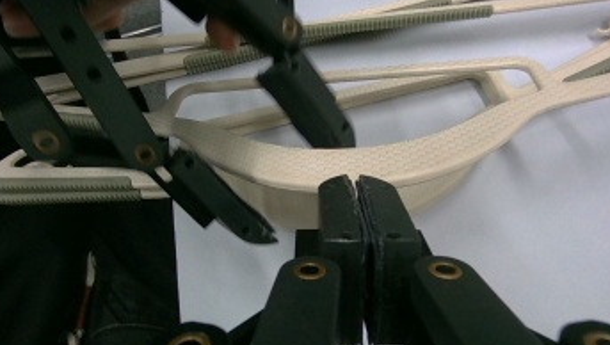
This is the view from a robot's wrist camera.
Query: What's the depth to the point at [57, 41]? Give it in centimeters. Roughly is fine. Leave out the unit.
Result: 9
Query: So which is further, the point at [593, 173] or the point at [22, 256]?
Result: point at [22, 256]
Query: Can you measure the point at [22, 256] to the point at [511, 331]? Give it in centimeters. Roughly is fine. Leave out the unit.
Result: 26
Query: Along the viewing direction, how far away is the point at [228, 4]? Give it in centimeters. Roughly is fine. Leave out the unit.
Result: 12
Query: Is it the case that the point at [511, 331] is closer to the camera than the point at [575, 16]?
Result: yes
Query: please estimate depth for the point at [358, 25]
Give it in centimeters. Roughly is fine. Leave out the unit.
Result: 21
